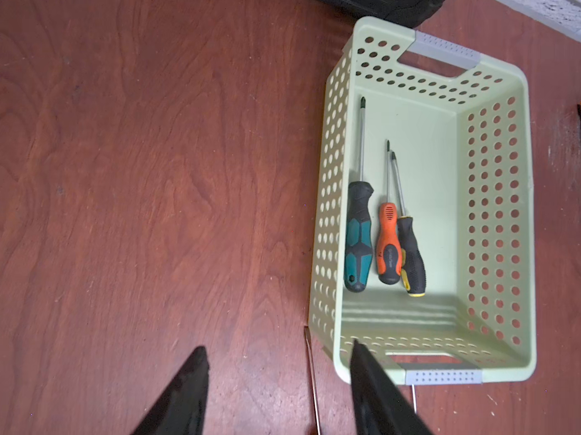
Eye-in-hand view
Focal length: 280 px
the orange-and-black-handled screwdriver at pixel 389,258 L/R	Right
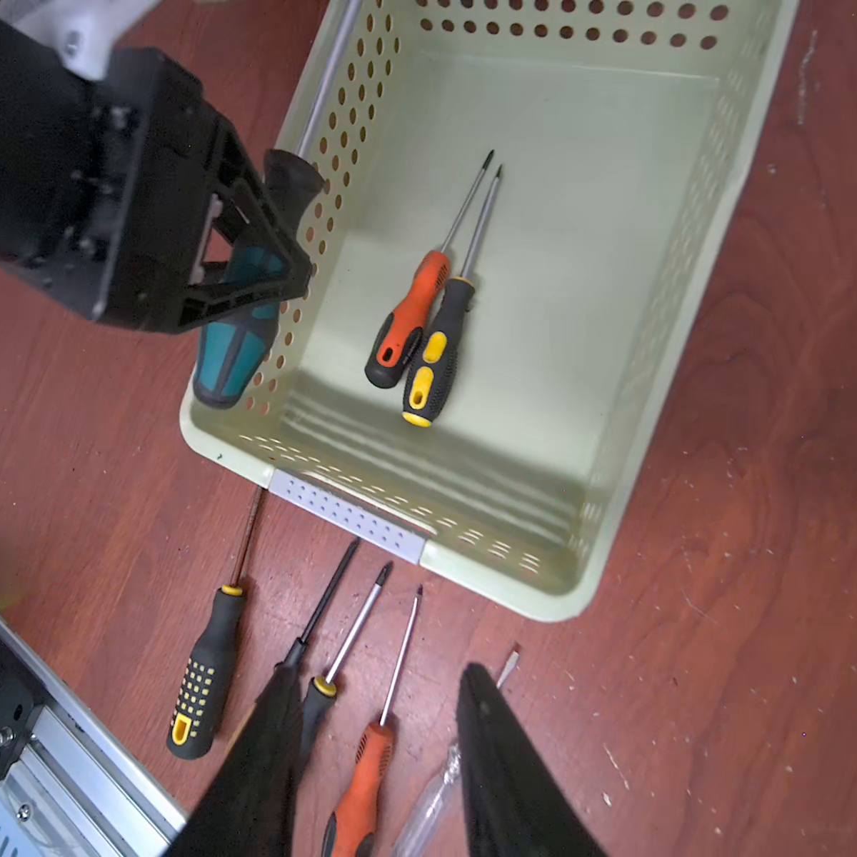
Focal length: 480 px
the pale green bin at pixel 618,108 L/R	Right
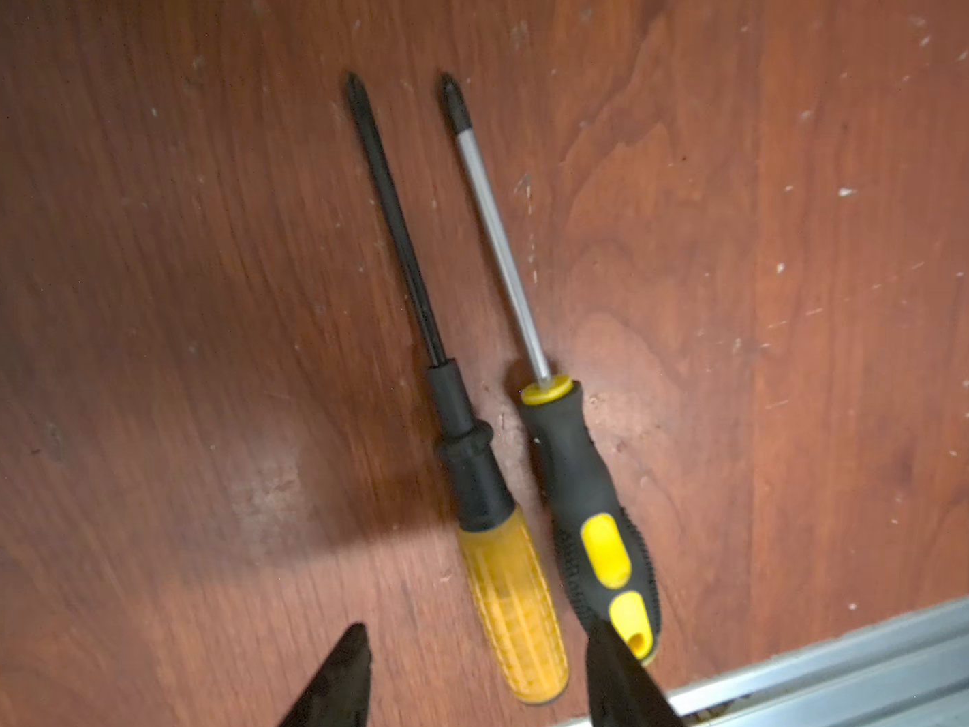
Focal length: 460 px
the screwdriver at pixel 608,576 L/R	Right
